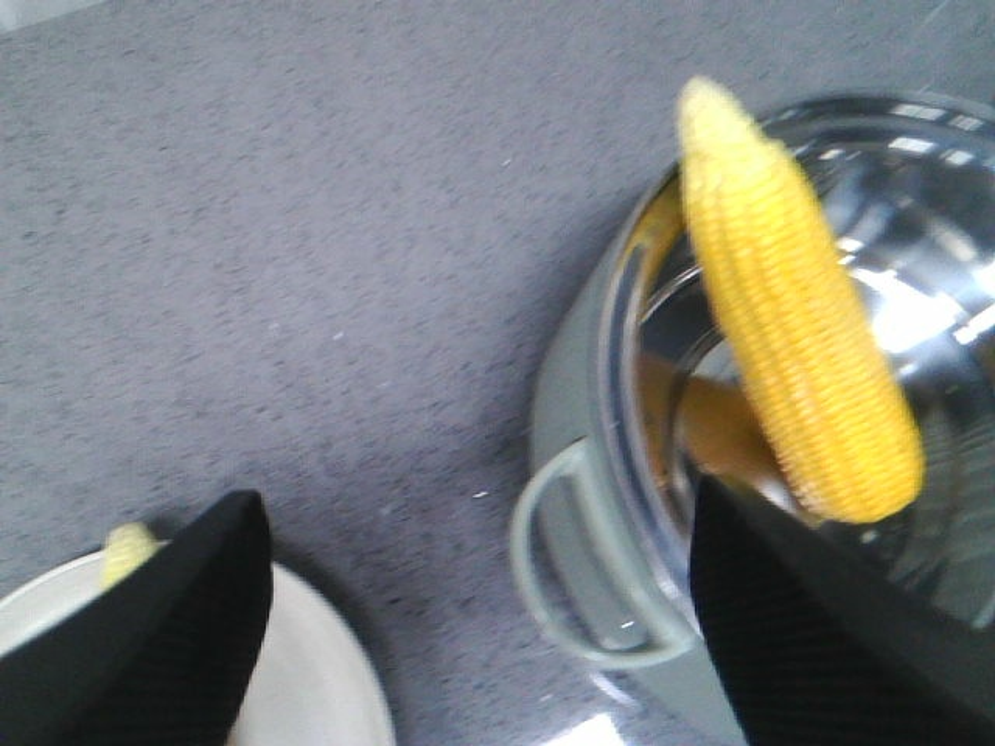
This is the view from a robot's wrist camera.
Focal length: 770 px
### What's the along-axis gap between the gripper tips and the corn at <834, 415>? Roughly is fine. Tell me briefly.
15 cm in the pointing direction.

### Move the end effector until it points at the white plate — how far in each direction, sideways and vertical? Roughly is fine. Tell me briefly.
The move is 7 cm left and 19 cm down.

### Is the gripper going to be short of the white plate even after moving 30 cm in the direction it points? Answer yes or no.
no

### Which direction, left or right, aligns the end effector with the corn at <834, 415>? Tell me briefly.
Right for the corn at <834, 415>.

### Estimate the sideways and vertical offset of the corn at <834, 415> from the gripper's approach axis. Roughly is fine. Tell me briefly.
It's 13 cm right and 6 cm down.

